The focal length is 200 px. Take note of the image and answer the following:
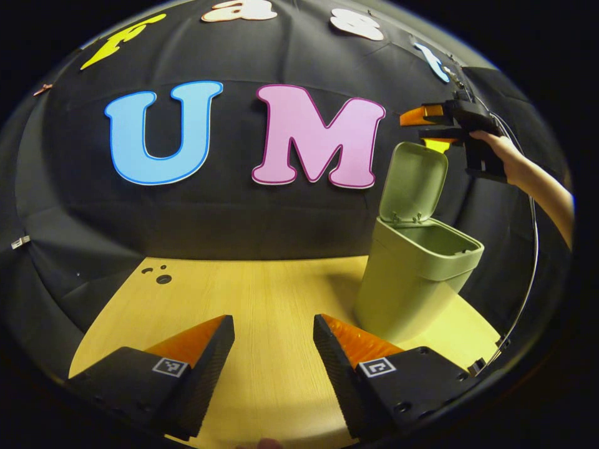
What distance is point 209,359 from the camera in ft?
0.242

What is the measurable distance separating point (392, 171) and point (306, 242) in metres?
0.357

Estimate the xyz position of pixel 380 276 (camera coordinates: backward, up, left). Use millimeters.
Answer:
(-369, -116, -167)

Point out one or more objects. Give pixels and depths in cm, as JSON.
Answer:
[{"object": "light wood tabletop", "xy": [258, 299], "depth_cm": 46.9}]

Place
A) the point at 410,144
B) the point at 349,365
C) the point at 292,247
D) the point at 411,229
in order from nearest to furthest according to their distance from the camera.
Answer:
the point at 349,365
the point at 410,144
the point at 411,229
the point at 292,247

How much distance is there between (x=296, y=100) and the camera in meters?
0.400

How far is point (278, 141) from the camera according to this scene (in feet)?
1.450

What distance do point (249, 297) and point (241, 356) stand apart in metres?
0.194

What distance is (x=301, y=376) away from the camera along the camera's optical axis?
0.869 ft

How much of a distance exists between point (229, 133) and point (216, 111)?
74mm

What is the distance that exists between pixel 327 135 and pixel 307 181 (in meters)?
0.151

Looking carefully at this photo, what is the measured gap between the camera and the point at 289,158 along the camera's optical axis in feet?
1.544

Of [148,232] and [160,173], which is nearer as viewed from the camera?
[160,173]

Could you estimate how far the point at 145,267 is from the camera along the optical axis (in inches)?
19.81

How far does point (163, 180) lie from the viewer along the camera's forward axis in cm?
39.9

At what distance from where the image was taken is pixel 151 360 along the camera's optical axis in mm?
53

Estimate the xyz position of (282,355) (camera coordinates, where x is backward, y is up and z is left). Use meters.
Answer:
(-0.312, -0.291, 0.021)
